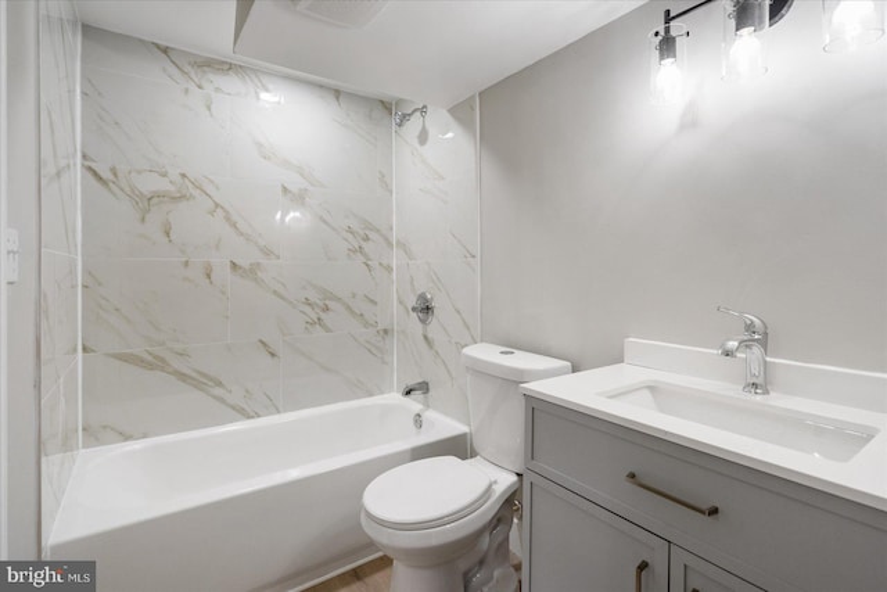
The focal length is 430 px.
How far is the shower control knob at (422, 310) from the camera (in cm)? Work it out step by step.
Edge pixels: (423, 291), (423, 325)
True span ≈ 19.3 cm
Span in the image = 325 - 291 = 34 px
Depth = focal length · true span / span in the image = 430 · 19.3 / 34 = 244.1 cm
